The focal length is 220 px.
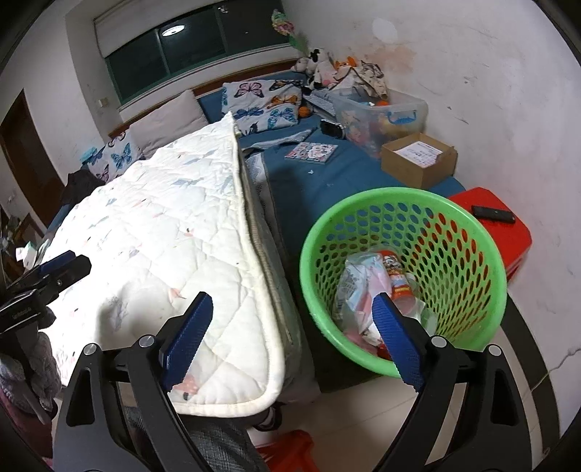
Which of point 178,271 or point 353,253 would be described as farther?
point 353,253

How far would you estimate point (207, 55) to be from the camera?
5.605 ft

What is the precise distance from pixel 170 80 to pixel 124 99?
647 millimetres

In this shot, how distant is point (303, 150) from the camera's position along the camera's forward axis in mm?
1035

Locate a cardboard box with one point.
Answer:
[417, 161]

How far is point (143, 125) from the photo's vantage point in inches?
51.05

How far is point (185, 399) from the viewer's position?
141 millimetres

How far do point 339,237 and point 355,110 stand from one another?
749 mm

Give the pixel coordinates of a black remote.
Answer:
[491,214]

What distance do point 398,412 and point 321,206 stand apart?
77.5 cm

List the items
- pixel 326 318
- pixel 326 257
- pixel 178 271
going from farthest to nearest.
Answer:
pixel 326 257 → pixel 178 271 → pixel 326 318

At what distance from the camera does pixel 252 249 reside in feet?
0.802

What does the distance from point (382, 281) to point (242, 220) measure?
204 mm

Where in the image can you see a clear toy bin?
(384, 112)

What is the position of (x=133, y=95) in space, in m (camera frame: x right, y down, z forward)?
(-1.829, -1.596, 1.690)

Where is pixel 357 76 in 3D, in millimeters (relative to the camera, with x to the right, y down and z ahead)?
(353, -862, 964)

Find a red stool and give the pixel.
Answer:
(508,239)

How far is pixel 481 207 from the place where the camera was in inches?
17.67

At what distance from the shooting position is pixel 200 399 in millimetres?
142

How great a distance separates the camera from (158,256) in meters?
0.268

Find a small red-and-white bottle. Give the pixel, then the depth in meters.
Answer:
[397,277], 0.312 meters

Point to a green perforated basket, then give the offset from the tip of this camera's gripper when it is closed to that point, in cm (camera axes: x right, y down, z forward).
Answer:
(399, 198), offset (16.5, -9.3, 18.8)

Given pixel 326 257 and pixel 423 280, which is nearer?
pixel 326 257
